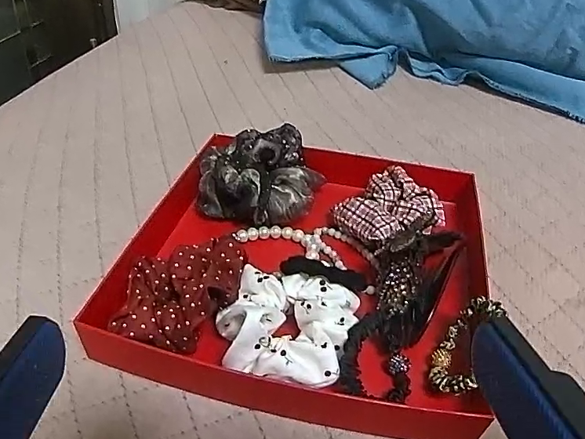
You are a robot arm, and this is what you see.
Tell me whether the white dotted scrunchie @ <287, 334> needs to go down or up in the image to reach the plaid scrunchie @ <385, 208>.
up
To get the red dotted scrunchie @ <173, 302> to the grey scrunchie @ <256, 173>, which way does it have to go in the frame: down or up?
up
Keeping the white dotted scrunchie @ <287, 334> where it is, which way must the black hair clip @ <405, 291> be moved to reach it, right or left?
left
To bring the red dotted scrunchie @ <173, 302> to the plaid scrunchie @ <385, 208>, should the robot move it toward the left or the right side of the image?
right
